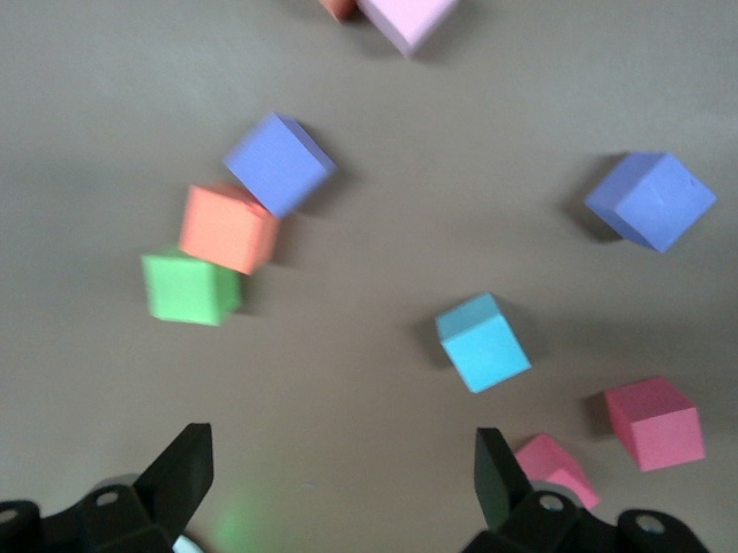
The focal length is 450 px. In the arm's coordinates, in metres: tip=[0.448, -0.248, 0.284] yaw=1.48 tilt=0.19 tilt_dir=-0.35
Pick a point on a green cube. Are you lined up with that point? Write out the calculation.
Green cube: at (189, 288)
Where the gripper would land: (375, 264)
Error right in the picture ≈ -0.166 m
Error up in the picture ≈ -0.007 m
Picture right, in the arm's axes = (cos(yaw), sin(yaw)) = (cos(1.48), sin(1.48)) = (0.091, 0.996)
Picture up, in the arm's axes = (-sin(yaw), cos(yaw)) = (-0.996, 0.091)
Move = error right × picture right + error up × picture up = -0.166 × (0.091, 0.996) + (-0.007) × (-0.996, 0.091) = (-0.008, -0.166) m
Goal = tip + move = (0.448, -0.248) + (-0.008, -0.166) = (0.440, -0.414) m
Length of the move = √((-0.008)² + (-0.166)²) = 0.166 m
Lined up (within 0.02 m)? 0.166 ≥ 0.02, so no
